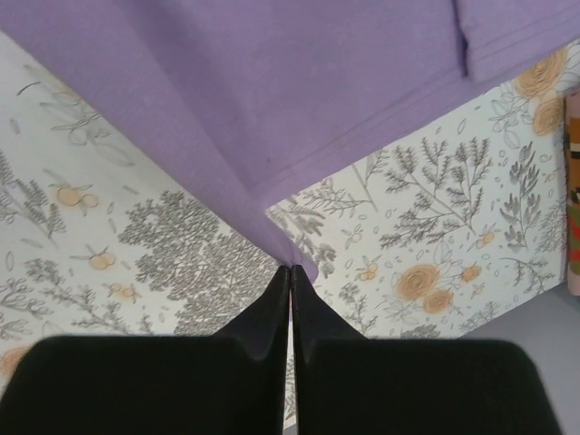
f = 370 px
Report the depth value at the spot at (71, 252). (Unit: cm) 22.3 cm
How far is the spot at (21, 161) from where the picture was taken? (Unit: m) 0.190 m
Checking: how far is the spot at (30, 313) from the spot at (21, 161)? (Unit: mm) 108 mm
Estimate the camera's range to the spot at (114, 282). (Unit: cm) 24.2 cm
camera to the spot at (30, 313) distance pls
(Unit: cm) 23.8 cm
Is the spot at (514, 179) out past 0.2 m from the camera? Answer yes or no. yes
